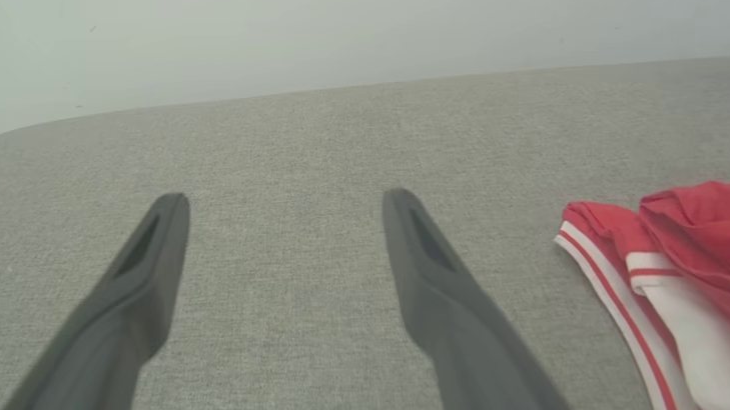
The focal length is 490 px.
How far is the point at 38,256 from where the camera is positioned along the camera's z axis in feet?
0.942

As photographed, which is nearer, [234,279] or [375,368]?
[375,368]

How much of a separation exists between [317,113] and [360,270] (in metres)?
0.211

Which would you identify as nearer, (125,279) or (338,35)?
(125,279)

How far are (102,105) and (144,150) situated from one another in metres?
0.377

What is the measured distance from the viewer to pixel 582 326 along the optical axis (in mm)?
235

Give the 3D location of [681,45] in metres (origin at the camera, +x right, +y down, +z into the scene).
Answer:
(0.425, -0.216, 0.678)

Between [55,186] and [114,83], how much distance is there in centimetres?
37.3

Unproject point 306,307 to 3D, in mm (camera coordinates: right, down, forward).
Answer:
(-29, 51, 247)

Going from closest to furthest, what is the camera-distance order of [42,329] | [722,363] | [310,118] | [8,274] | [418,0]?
[722,363] < [42,329] < [8,274] < [310,118] < [418,0]

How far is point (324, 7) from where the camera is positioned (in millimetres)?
619

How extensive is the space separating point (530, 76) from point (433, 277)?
0.444 m

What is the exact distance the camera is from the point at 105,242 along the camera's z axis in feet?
0.959

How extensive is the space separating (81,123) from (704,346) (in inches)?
20.19

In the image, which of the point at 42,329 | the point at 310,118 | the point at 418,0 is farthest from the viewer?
the point at 418,0

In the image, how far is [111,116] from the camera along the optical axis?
1.564 feet

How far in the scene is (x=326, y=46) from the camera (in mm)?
650

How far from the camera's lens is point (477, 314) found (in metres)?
0.076

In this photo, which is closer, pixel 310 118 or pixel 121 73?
pixel 310 118

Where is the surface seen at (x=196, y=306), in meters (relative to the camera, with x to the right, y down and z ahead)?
(-0.087, 0.053, 0.250)

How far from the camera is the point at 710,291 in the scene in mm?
197

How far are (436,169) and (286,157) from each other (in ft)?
0.363

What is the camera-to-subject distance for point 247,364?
223 millimetres
